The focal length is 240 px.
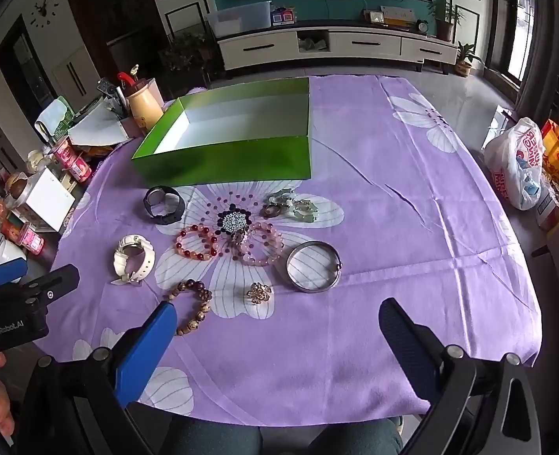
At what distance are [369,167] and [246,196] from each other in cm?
18.2

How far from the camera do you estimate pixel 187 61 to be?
1562 mm

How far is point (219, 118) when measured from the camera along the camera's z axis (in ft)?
1.537

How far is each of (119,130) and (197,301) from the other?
1.590 ft

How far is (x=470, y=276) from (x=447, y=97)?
182.7 cm

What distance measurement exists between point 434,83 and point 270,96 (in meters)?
1.875

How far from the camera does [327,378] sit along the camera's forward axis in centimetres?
19.1

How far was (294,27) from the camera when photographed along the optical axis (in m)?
1.329

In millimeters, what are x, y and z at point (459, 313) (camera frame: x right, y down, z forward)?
(197, 93, 196)

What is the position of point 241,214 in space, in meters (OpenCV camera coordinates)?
(-0.050, -0.017, 0.314)

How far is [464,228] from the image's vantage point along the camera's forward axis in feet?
0.822

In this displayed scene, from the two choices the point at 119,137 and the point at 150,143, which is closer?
the point at 150,143

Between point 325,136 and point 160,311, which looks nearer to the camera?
point 160,311

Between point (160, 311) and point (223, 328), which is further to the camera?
point (223, 328)

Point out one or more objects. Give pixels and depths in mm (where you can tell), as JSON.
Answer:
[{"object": "plastic bag", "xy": [518, 162]}, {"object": "white watch", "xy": [132, 258], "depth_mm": 299}, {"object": "black watch", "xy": [164, 205], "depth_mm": 348}, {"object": "silver bangle", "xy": [313, 267]}, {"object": "brown wooden bead bracelet", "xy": [193, 303]}, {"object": "red bead bracelet", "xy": [197, 243]}]

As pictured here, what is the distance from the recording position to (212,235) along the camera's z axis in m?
0.297

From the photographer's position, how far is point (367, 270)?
246 millimetres

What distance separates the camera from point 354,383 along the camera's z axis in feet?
0.604
